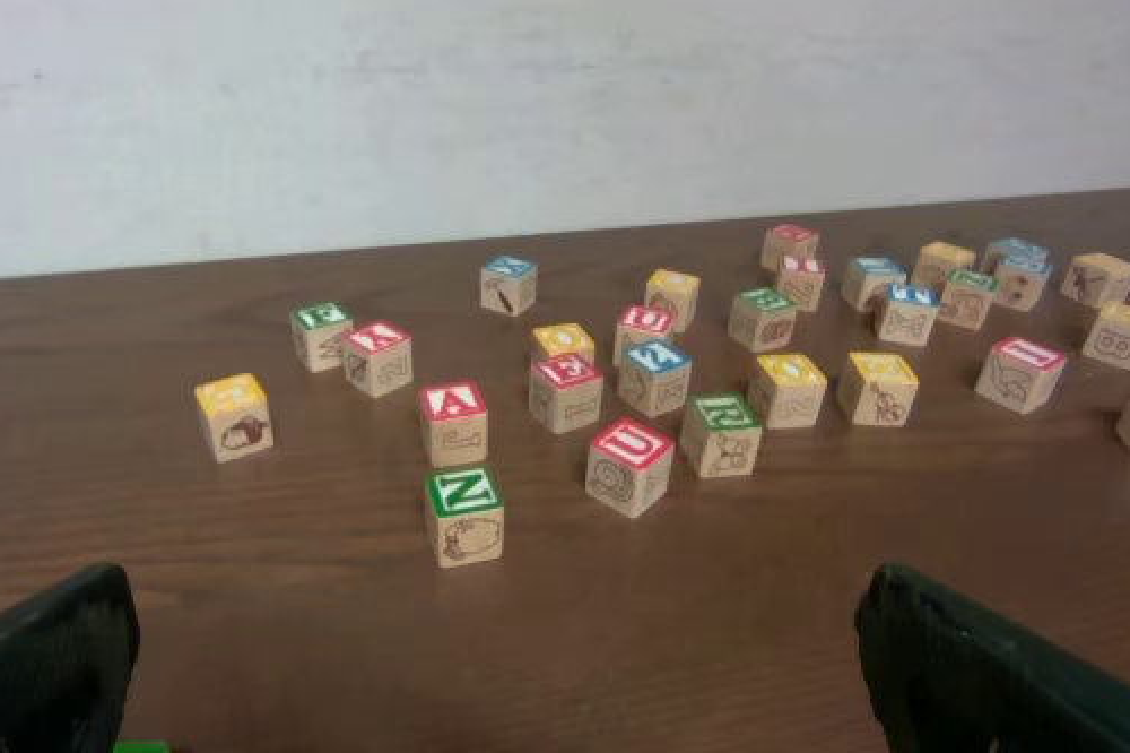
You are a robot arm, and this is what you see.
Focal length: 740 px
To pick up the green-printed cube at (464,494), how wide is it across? ~31mm
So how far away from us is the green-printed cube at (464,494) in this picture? ~314mm
